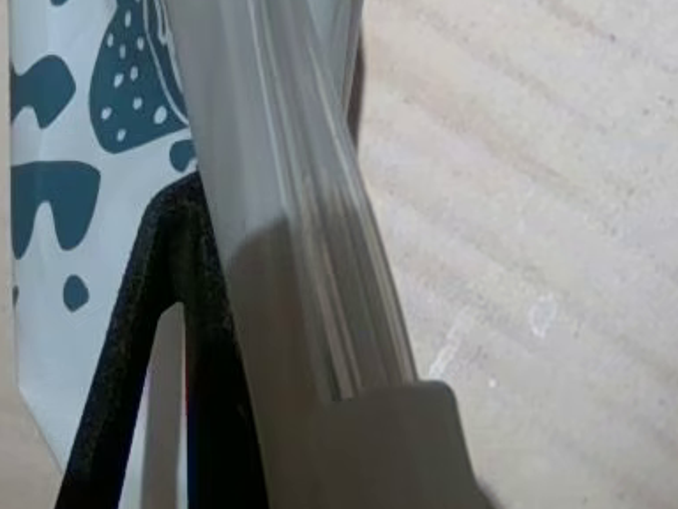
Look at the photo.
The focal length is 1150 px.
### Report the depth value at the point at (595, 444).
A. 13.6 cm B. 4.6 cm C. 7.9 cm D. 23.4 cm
D

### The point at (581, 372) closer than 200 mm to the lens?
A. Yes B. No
B

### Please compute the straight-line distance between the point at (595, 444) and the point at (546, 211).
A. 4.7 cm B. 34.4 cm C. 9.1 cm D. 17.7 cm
A

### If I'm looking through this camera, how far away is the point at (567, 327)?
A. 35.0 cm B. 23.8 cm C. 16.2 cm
B

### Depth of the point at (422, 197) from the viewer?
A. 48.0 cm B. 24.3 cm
B

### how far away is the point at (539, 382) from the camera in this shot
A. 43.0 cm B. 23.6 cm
B

